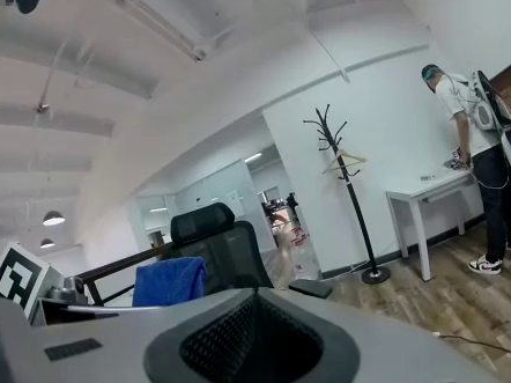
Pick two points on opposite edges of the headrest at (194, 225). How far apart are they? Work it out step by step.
True span ≈ 34.6 cm
Edges: (171, 233), (233, 213)
Span in the image = √((233 − 171)² + (233 − 213)²) = 65 px
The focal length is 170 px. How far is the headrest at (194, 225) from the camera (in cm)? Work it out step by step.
Distance = focal length × true span / span in the image = 170 × 34.6 / 65 = 90.5 cm
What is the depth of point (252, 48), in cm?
184.6
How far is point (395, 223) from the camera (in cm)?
152.4
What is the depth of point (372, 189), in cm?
160.5
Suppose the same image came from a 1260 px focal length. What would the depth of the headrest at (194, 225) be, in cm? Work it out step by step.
Distance = focal length × true span / span in the image = 1260 × 34.6 / 65 = 670.7 cm
